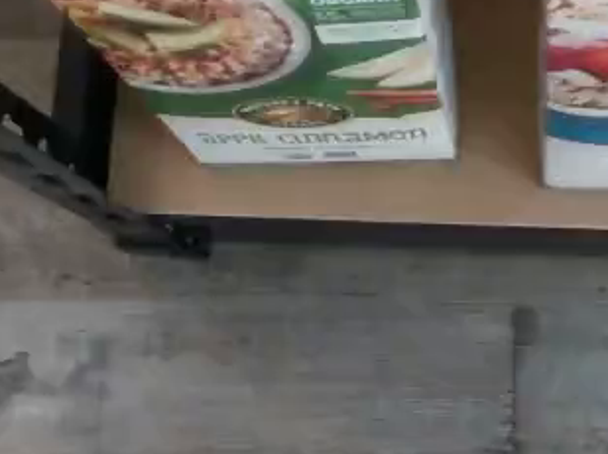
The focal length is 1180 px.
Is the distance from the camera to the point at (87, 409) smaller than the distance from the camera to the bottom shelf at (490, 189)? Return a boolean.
false
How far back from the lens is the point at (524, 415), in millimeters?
613 millimeters
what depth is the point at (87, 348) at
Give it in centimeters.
67.4 centimeters
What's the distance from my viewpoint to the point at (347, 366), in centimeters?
64.0 centimeters
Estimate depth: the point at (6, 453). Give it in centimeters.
67.1 centimeters
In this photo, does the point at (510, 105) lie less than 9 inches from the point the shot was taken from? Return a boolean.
false
